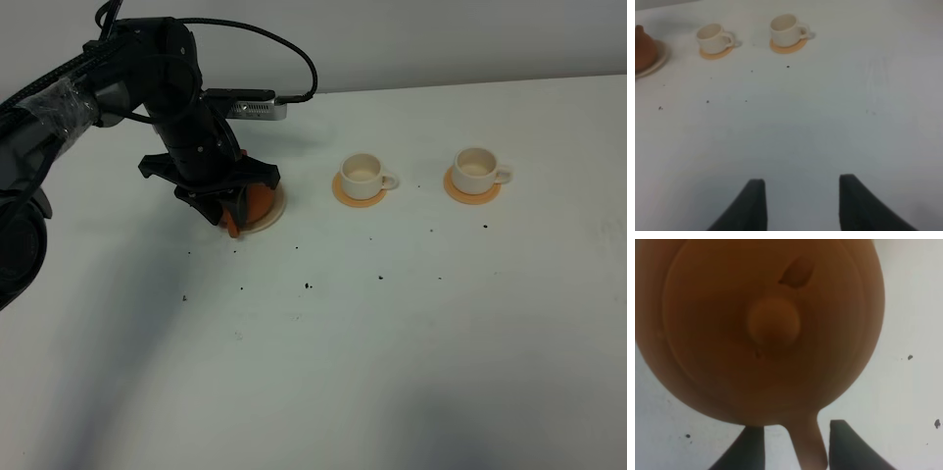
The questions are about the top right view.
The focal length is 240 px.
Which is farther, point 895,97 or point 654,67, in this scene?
point 654,67

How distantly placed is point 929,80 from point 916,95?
0.038 metres

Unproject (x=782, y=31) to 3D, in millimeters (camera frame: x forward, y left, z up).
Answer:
(451, 13, 142)

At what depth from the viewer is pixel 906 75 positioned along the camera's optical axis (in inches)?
15.14

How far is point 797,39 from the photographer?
0.475 metres

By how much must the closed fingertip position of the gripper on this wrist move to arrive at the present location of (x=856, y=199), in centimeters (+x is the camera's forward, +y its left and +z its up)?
(-2.7, -2.0, 0.5)

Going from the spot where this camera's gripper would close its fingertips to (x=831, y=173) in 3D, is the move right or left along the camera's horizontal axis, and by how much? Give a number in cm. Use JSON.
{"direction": "right", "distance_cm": 4.9}

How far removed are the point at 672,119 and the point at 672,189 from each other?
0.427ft

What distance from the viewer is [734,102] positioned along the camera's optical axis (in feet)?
1.369

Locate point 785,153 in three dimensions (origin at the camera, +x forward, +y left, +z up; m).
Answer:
(0.339, 0.005, -0.066)

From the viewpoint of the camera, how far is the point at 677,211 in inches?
12.47

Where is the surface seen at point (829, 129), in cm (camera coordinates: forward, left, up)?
(35.0, -5.8, -3.3)

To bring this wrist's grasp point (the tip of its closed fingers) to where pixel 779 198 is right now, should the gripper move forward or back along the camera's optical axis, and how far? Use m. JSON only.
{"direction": "forward", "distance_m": 0.187}

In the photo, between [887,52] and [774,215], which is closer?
[774,215]

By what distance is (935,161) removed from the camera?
0.297 m

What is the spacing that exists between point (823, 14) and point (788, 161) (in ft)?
1.147

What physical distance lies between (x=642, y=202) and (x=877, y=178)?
314 mm

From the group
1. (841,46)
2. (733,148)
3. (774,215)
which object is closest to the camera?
(774,215)

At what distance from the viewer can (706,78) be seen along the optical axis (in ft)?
1.537

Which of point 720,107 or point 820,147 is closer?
point 820,147

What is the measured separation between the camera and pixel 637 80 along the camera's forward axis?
504mm

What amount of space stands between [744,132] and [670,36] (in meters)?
0.368

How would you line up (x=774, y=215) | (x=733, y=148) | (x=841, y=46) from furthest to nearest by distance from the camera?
(x=841, y=46) → (x=733, y=148) → (x=774, y=215)

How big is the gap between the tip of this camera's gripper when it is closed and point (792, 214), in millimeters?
194

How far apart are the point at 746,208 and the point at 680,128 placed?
356 millimetres

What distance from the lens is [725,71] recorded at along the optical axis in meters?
0.472

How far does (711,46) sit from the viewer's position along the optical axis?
49.8 centimetres
